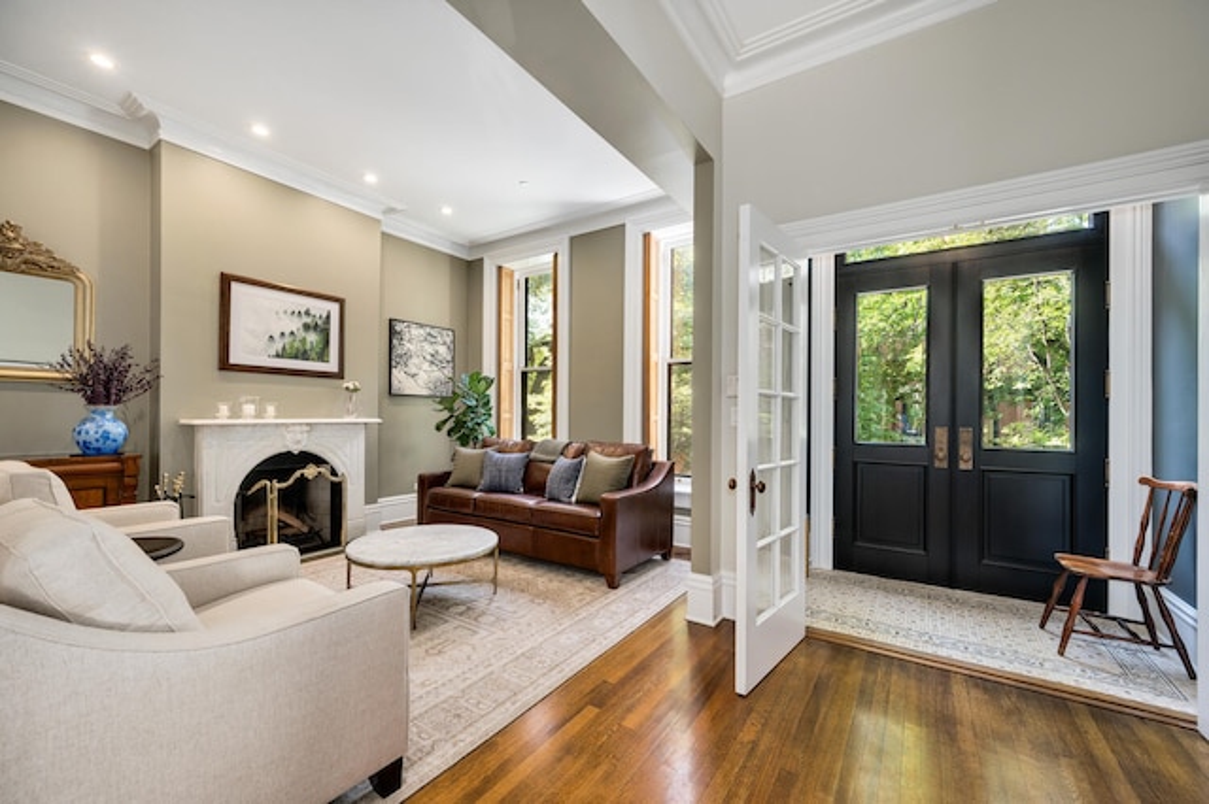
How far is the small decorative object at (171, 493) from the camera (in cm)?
358.8
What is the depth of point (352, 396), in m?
4.766
